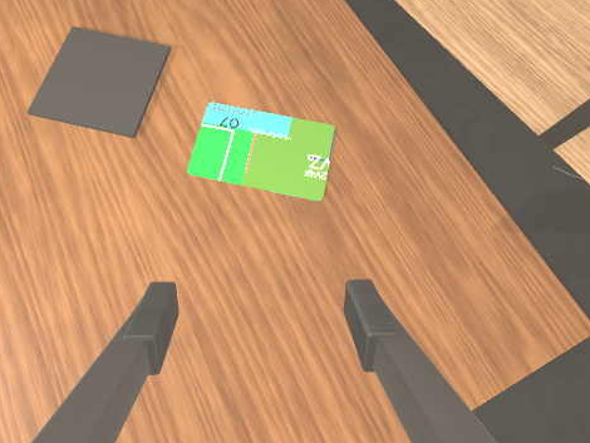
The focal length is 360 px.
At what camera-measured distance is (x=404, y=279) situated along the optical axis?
0.210 meters

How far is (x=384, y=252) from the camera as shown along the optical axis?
0.214 m

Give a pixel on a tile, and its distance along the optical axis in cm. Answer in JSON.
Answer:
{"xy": [101, 82], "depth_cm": 23.0}

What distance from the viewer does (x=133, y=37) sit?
0.246 metres

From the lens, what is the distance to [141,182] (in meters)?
0.214

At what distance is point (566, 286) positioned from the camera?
21.9 cm

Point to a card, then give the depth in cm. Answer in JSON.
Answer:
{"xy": [262, 151], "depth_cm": 22.6}

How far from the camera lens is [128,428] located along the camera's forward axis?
0.176 m

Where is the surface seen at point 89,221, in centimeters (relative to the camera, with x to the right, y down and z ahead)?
(-12.3, 0.0, 20.4)

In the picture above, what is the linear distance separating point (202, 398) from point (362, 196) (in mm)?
144

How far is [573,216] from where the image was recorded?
0.761 ft

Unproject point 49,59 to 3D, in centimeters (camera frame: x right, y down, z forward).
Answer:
(-17.2, -11.3, 23.5)

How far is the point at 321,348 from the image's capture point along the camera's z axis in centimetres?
19.5
